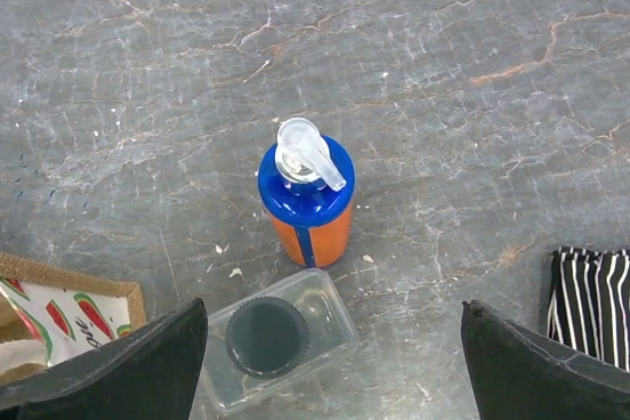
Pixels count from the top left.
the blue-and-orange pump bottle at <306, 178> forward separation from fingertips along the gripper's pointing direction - 9 cm.
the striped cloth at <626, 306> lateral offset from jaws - 22 cm right.
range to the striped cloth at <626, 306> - 33 cm.
